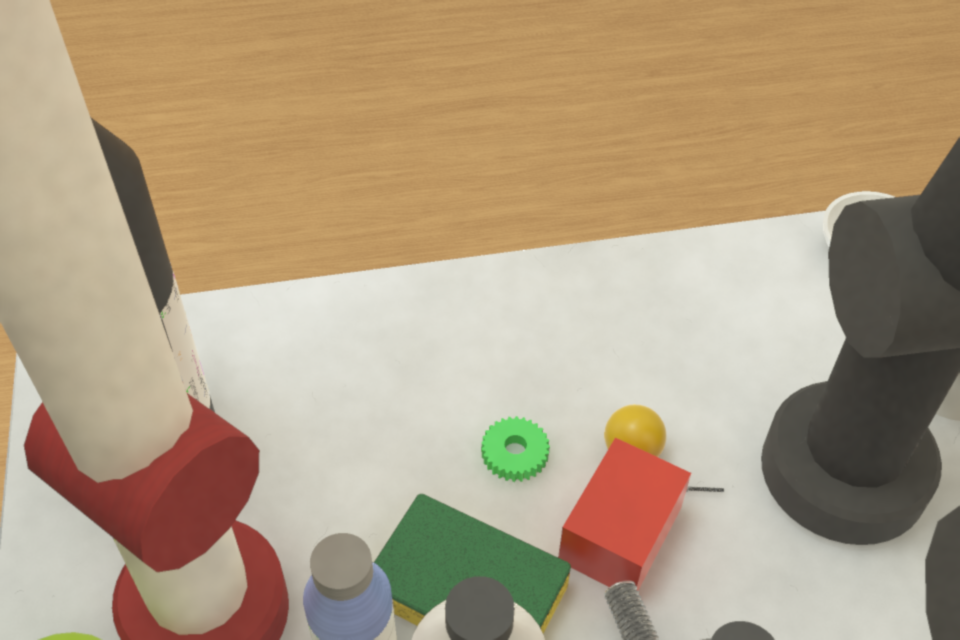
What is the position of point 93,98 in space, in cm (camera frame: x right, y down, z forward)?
(-73.0, -41.8, 211.5)

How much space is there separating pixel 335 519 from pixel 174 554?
0.194 metres

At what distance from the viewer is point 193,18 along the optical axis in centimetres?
227.7

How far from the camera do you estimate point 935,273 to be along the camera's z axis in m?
0.531

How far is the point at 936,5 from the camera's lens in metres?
2.335

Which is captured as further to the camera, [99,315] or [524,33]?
[524,33]

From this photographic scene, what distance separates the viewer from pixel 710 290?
82.5 cm

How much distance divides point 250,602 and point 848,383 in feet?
1.173

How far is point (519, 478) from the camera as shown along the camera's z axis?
718mm

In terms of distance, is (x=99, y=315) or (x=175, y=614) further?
(x=175, y=614)

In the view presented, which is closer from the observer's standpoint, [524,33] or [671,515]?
[671,515]

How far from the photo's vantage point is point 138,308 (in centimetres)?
43.0

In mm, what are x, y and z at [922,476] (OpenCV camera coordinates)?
(271, 96, 685)

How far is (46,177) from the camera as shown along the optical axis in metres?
0.358

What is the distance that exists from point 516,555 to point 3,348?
4.336ft

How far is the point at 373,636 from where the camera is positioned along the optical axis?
1.870 feet

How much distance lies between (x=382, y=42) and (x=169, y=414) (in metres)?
1.854
